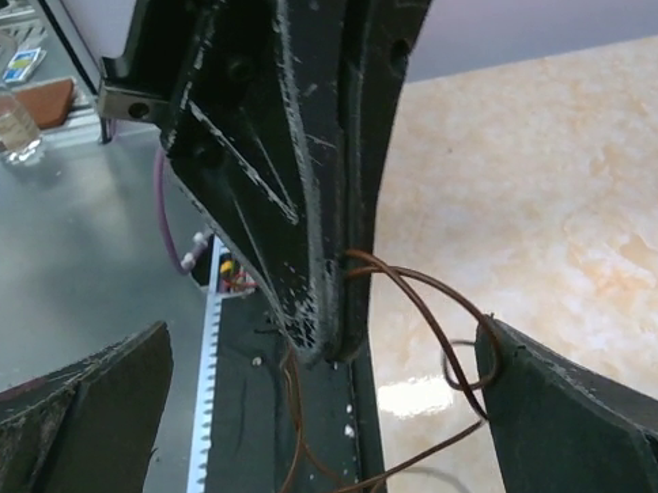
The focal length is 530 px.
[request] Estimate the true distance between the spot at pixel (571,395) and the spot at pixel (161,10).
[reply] 137 mm
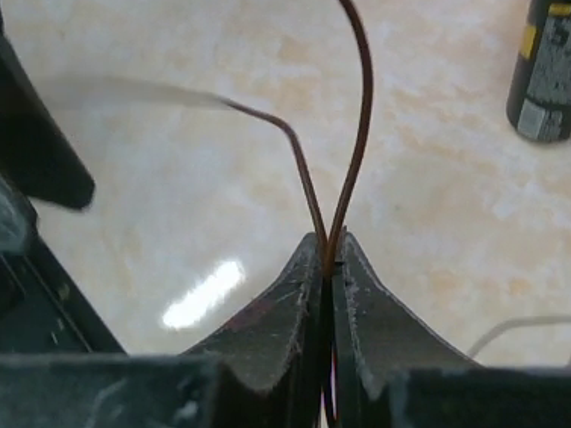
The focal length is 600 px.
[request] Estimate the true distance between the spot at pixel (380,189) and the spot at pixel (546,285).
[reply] 128 mm
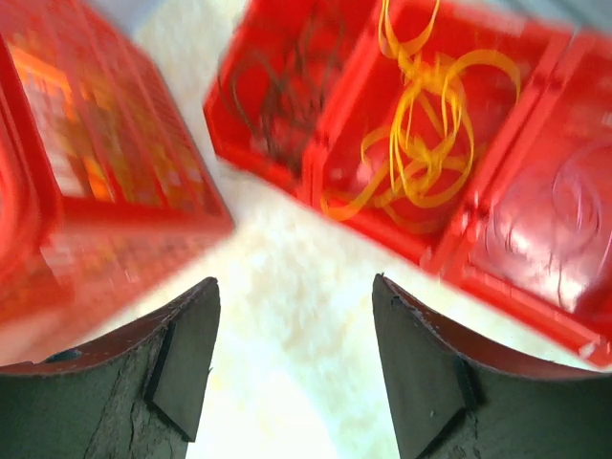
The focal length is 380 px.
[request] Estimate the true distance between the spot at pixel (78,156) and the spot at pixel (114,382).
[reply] 204 mm
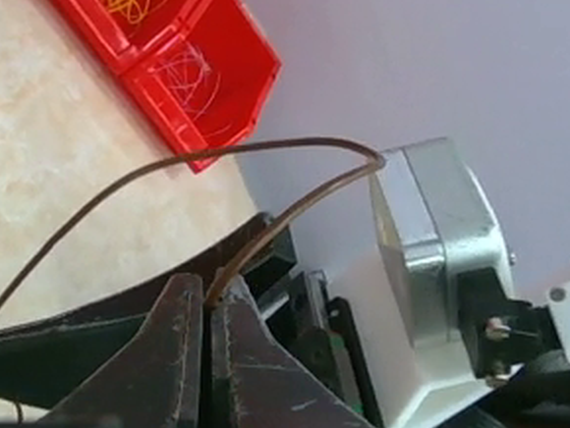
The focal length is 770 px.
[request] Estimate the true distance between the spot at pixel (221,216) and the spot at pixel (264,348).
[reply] 694 mm
